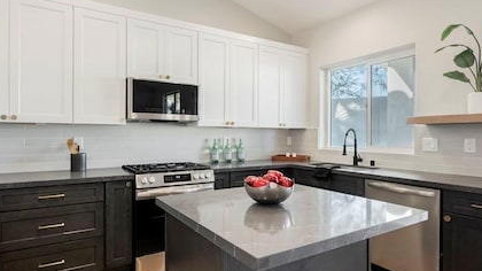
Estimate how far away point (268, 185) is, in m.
1.539
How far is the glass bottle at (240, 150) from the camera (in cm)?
403.5
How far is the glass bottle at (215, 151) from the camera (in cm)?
383.0
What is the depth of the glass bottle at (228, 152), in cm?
393.9
